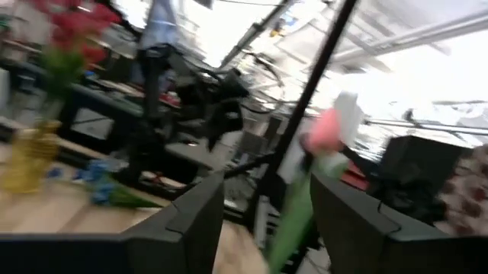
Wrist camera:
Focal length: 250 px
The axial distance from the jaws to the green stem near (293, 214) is 5.5 centimetres.
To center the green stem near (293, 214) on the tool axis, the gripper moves 2.5 centimetres to the right and 5.8 centimetres down.
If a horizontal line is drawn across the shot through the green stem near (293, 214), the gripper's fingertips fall above it.
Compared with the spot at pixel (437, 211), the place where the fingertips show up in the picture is higher.
